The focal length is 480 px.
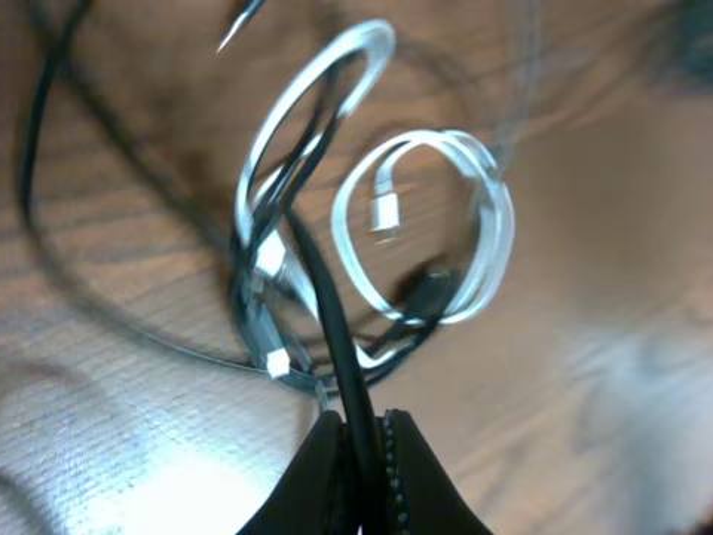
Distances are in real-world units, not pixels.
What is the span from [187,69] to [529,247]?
226 mm

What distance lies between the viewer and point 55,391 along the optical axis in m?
0.187

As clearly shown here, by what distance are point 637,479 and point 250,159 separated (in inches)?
15.03

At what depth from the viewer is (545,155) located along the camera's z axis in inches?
12.67

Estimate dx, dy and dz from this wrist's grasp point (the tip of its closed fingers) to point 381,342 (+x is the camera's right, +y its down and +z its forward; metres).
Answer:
(0.012, 0.006, 0.163)

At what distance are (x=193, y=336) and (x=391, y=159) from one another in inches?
5.33

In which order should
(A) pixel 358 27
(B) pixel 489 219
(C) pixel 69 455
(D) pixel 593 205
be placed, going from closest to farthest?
(C) pixel 69 455 < (A) pixel 358 27 < (B) pixel 489 219 < (D) pixel 593 205

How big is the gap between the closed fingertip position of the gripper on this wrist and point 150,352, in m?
0.139

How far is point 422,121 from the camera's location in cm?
27.1

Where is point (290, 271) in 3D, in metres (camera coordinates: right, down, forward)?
(-0.031, 0.002, 0.232)

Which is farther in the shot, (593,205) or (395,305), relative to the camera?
(593,205)

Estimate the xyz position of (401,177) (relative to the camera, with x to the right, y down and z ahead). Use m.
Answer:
(0.025, -0.049, 0.265)

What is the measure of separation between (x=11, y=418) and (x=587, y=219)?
1.148 feet

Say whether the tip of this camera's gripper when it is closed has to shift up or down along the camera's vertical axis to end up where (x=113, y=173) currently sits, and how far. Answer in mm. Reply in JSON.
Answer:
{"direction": "up", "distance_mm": 72}

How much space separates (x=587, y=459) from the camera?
13.58 inches

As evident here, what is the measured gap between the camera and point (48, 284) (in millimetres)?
185

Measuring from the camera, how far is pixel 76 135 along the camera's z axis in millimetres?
190

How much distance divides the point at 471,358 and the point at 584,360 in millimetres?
109

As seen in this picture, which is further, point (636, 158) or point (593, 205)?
point (636, 158)

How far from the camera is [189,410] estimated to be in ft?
0.691

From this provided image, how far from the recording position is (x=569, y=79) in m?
0.334

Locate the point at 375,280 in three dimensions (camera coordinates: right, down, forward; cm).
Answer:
(1.0, 0.7, 25.7)

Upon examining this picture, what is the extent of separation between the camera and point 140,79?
201 millimetres

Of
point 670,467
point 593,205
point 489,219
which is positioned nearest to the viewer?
point 489,219

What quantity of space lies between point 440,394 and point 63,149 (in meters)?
0.221

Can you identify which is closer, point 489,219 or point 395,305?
point 395,305

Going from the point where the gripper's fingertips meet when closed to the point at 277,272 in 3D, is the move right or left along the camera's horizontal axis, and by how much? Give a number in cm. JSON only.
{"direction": "left", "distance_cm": 3.8}
